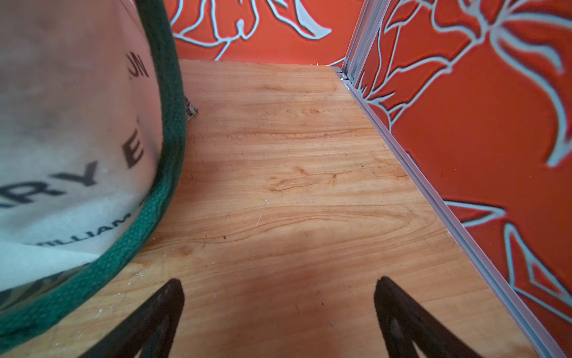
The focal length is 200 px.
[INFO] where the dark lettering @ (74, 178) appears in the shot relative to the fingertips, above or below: Above.
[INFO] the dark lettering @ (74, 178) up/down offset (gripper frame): 5.1cm up.
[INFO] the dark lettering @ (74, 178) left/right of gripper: Left.
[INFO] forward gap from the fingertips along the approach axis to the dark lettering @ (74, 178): 0.7cm.
